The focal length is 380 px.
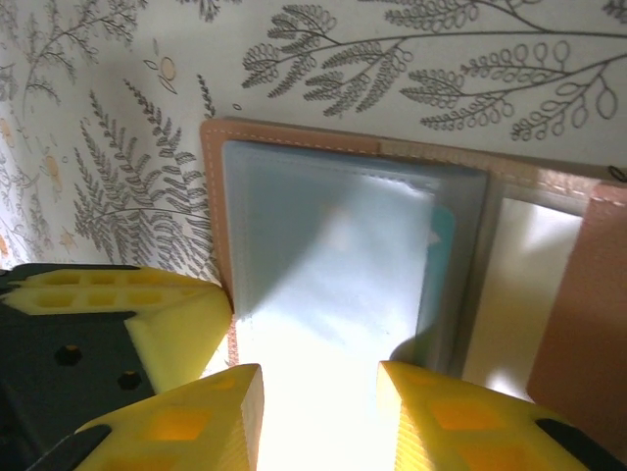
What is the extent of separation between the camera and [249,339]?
130mm

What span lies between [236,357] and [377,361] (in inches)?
2.93

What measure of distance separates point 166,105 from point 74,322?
0.252 feet

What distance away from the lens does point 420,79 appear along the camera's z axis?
8.0cm

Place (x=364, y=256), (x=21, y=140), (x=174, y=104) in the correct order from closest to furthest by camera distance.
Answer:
(x=364, y=256) → (x=174, y=104) → (x=21, y=140)

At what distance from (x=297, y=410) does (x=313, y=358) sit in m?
0.026

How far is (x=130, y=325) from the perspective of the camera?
4.09 inches

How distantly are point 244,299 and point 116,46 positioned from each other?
105mm

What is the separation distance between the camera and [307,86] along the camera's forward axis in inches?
3.83

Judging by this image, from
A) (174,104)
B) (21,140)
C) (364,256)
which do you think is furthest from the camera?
(21,140)

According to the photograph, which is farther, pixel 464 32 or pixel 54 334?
pixel 54 334

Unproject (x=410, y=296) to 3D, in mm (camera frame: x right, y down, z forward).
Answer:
(20, 13, 83)

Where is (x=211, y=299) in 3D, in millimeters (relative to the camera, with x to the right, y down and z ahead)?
(-36, 22, 129)

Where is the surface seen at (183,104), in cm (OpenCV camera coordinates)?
(-4.4, -4.4, 12.7)

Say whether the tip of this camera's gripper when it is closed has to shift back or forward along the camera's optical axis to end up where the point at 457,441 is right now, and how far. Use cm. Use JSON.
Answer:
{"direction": "back", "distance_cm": 3.6}

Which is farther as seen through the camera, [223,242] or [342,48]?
[223,242]

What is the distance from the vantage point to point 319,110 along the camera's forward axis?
97mm

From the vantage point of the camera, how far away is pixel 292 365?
118 mm

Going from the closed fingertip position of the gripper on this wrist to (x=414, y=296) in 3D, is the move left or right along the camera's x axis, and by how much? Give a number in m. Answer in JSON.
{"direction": "right", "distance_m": 0.020}

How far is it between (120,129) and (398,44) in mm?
122

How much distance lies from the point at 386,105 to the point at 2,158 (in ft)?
0.918

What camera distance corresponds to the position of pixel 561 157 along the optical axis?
70mm

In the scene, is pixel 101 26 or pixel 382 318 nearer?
pixel 382 318

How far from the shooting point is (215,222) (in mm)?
135

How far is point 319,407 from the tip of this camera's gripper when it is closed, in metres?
0.029

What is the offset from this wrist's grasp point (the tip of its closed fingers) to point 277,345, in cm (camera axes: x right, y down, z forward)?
(-1.3, -0.1, 2.7)

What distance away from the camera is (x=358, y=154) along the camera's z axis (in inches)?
3.62
